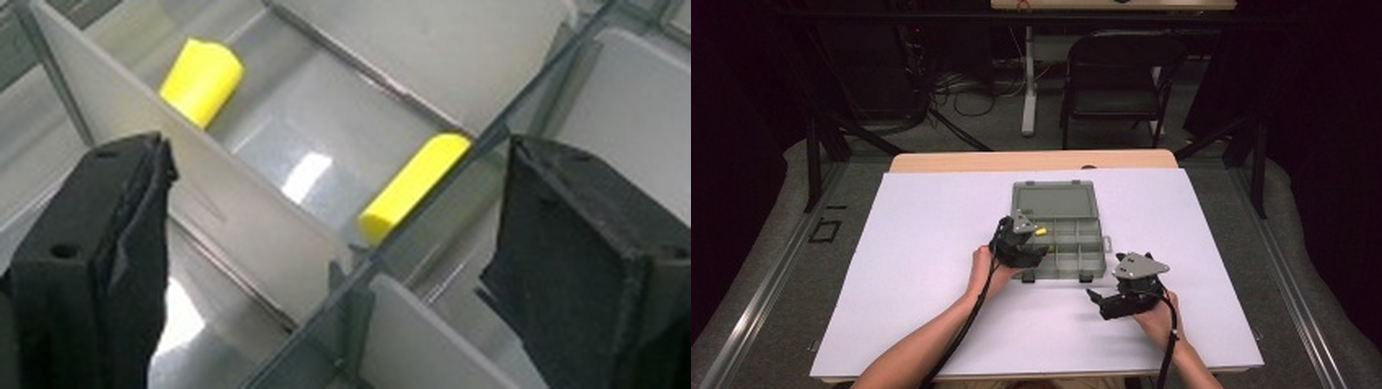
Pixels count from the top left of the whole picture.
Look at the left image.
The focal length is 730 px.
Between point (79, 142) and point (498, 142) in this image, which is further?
point (79, 142)

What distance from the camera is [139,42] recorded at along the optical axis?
145 millimetres

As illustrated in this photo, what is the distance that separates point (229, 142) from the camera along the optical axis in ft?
0.46

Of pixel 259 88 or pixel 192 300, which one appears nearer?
pixel 192 300

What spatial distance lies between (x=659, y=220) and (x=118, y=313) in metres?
0.05

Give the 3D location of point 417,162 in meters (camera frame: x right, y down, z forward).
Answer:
(0.012, -0.005, 0.125)

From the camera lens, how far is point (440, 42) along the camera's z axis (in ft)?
0.41

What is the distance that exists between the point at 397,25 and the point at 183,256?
2.22 inches

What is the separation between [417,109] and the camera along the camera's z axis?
145 mm

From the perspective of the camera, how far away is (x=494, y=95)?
127 millimetres

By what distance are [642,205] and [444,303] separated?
0.06 meters

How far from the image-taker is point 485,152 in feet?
0.30

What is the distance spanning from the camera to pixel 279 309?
12.2 cm

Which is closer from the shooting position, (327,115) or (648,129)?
(648,129)

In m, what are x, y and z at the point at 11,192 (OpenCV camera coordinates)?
(-0.063, 0.000, 0.133)

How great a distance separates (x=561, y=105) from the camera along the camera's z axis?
117 millimetres

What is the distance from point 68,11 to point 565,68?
0.08m
